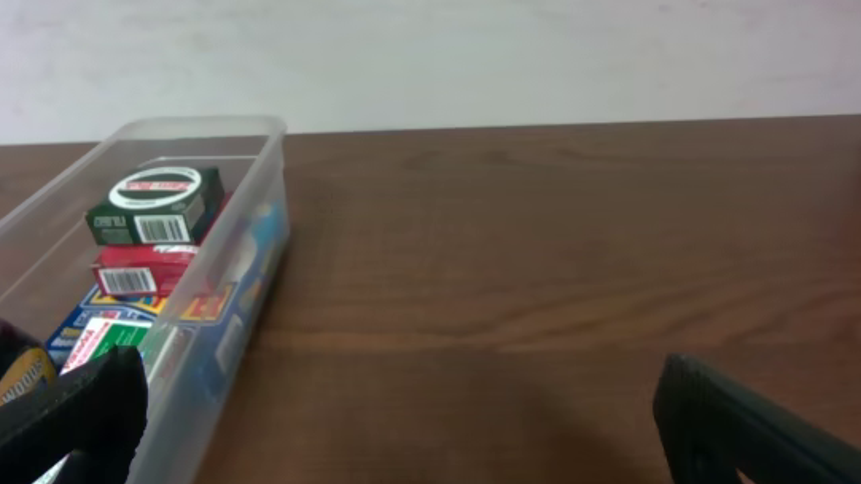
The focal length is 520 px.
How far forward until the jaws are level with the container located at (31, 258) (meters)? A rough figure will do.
0.18 m more.

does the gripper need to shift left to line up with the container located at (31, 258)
Yes.

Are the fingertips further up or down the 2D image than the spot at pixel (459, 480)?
The fingertips are further up in the 2D image.

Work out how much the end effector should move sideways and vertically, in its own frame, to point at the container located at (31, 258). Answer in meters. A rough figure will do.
You'd move 0.22 m to the left and 0.08 m down.

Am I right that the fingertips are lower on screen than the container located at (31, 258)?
Yes.

